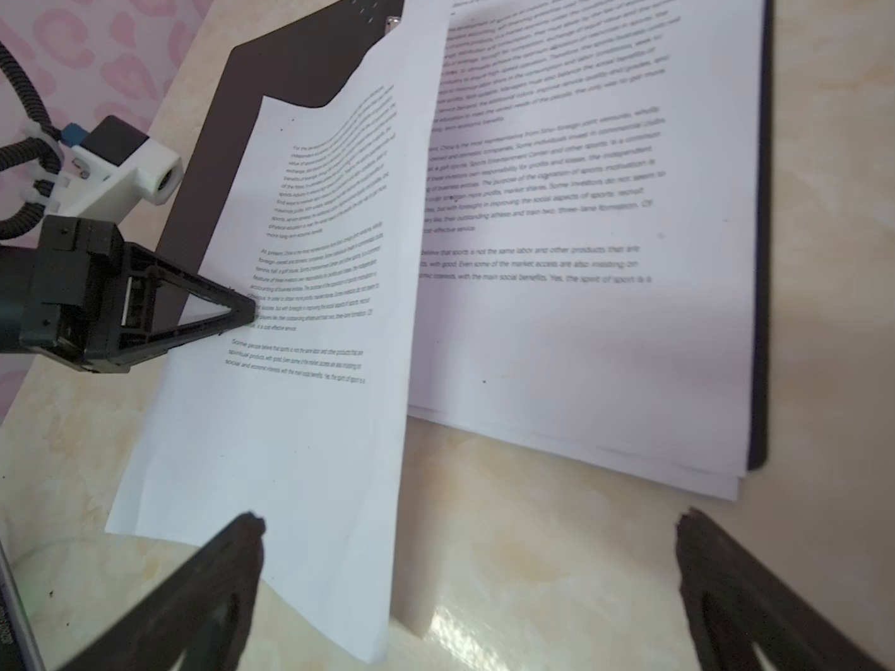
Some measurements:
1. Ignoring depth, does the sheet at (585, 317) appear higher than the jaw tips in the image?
yes
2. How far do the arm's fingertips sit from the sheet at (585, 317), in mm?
107
